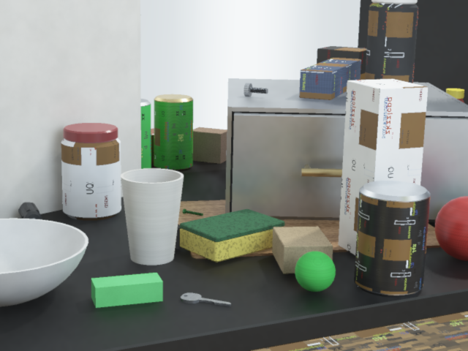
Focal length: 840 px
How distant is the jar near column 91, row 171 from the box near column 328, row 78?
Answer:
Around 0.35 meters, point to point.
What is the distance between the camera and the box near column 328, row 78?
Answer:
That's 1.18 meters.
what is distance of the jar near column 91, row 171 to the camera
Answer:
Depth: 1.11 meters.
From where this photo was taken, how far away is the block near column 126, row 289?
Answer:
0.85 meters or so.
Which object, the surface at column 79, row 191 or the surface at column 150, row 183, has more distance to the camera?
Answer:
I think the surface at column 79, row 191.
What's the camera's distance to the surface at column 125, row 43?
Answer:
The camera is 1.20 meters from the surface at column 125, row 43.
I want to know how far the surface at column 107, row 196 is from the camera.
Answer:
The surface at column 107, row 196 sits about 1.12 meters away.
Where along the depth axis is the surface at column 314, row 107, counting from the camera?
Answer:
Maybe 1.12 meters.
